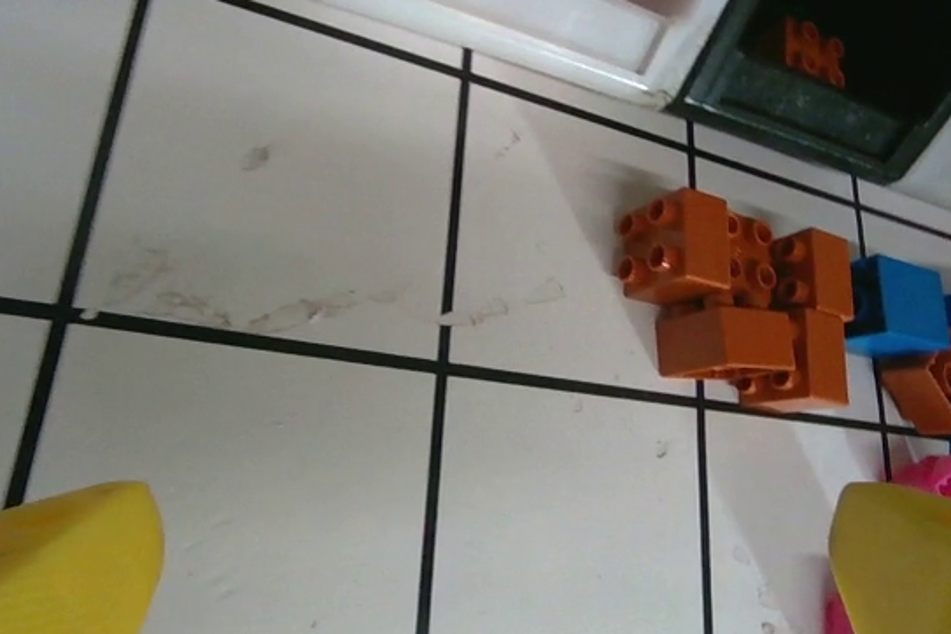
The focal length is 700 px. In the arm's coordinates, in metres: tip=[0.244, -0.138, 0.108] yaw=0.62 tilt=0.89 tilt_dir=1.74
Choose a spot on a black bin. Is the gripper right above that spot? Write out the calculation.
Black bin: pixel (838, 140)
Where the gripper would land: (305, 500)
Gap right in the image ≈ 0.184 m
Gap up in the image ≈ 0.130 m
Image right, in the arm's axes = (cos(yaw), sin(yaw)) = (cos(0.62), sin(0.62)) = (0.814, 0.581)
Image up, in the arm's axes = (-sin(yaw), cos(yaw)) = (-0.581, 0.814)
Move = gap right × image right + gap up × image up = 0.184 × (0.814, 0.581) + 0.130 × (-0.581, 0.814) = (0.074, 0.213) m
New position = tip + move = (0.244, -0.138) + (0.074, 0.213) = (0.318, 0.075) m
Distance to move = √(0.074² + 0.213²) = 0.225 m
Lined up (within 0.02 m)? 0.225 ≥ 0.02, so no
